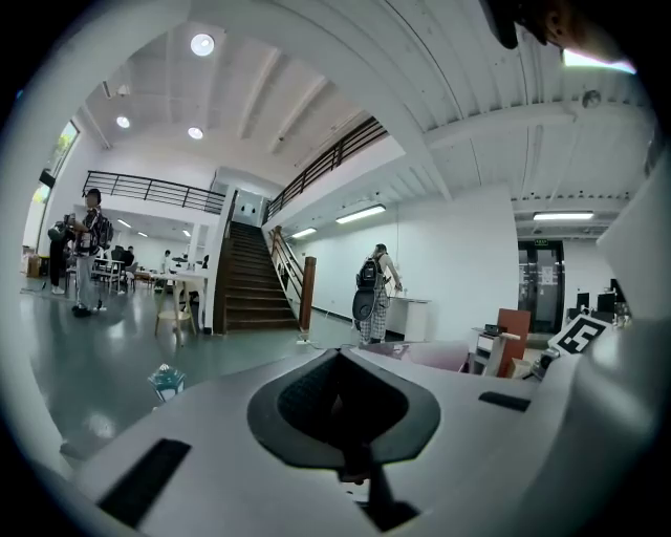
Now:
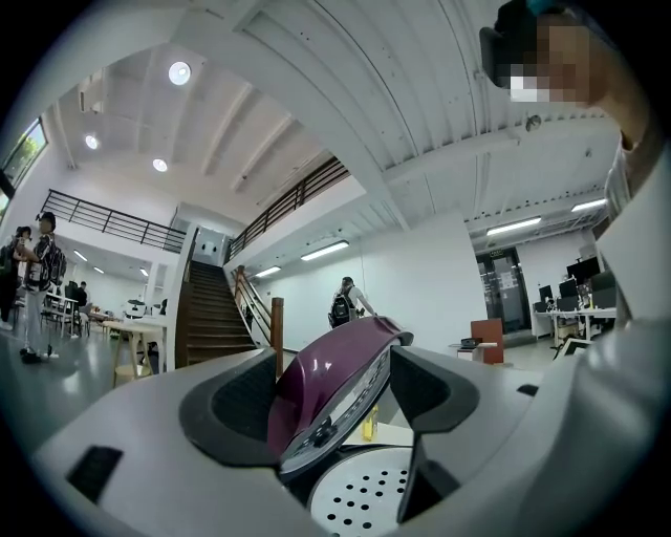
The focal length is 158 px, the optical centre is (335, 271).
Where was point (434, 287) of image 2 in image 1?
[469, 265]
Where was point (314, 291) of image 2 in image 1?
[347, 253]
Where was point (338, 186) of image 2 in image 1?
[376, 146]
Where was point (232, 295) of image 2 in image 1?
[269, 253]
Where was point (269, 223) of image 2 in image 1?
[306, 185]
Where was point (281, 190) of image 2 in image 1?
[319, 150]
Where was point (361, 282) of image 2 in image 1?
[394, 250]
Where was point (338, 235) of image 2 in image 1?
[375, 199]
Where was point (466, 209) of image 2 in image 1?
[514, 186]
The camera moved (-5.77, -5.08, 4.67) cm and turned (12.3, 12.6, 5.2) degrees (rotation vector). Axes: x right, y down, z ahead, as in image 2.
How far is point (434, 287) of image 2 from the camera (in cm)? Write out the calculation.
Same point in image 1: (469, 265)
Lens distortion: too large to triangulate
Depth ≈ 227.9 cm
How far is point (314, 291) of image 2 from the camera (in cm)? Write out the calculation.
Same point in image 1: (347, 253)
Lens distortion: small
With the camera's turn undone = (347, 253) rotated by (-12.3, -12.6, -5.2) degrees = (312, 288)
Disparity in y = 288 - 291 = -3 px, too small to triangulate
Depth ≈ 381.6 cm
